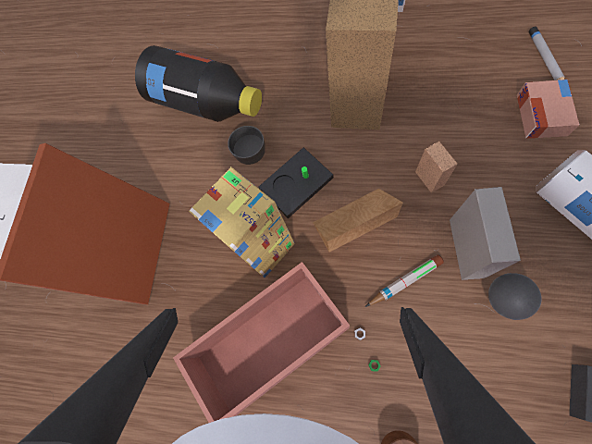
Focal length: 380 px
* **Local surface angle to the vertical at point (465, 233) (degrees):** 0°
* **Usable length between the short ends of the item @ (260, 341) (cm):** 12.9 cm
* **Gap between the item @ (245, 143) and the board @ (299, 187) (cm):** 2.6 cm
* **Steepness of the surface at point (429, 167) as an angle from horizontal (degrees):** 90°
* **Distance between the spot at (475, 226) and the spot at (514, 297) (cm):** 6.9 cm
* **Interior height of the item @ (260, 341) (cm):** 4.7 cm
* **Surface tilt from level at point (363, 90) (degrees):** 90°
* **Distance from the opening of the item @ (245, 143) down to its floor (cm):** 1.5 cm
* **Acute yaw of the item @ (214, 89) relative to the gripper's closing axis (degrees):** 22°
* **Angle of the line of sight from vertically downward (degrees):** 20°
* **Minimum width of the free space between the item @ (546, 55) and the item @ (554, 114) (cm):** 0.6 cm
